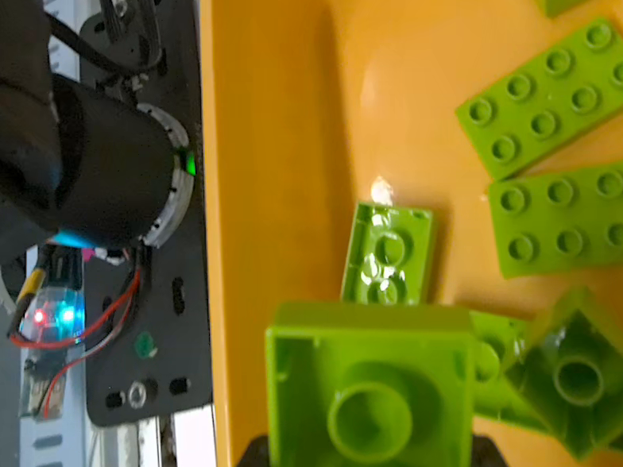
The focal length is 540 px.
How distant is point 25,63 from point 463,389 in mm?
150

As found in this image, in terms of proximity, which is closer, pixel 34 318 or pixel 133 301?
pixel 133 301

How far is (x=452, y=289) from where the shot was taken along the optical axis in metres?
0.205

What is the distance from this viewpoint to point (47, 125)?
16.6 centimetres

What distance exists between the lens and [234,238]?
179 mm

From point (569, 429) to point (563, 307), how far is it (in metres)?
0.031

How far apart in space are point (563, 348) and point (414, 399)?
3.43 inches

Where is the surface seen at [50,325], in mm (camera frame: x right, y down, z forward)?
(-120, 38, 271)

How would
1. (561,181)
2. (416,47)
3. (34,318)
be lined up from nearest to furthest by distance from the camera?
(561,181)
(416,47)
(34,318)

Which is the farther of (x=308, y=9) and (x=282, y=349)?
(x=308, y=9)

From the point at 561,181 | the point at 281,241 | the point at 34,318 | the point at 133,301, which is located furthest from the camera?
the point at 34,318

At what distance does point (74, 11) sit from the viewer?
31.4 centimetres

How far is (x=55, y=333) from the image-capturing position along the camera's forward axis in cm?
26.9

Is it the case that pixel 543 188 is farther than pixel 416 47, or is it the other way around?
pixel 416 47

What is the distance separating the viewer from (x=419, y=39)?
0.723 ft

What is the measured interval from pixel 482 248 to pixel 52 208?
15.6 cm

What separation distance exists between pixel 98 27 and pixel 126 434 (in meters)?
0.195

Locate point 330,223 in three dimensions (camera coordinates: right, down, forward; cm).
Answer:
(0.9, -0.5, 22.3)

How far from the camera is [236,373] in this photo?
17.0 centimetres

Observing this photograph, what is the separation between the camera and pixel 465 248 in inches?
8.03

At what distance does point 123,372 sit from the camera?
0.839ft

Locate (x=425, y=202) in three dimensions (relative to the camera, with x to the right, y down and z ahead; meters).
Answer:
(0.047, -0.012, 0.213)
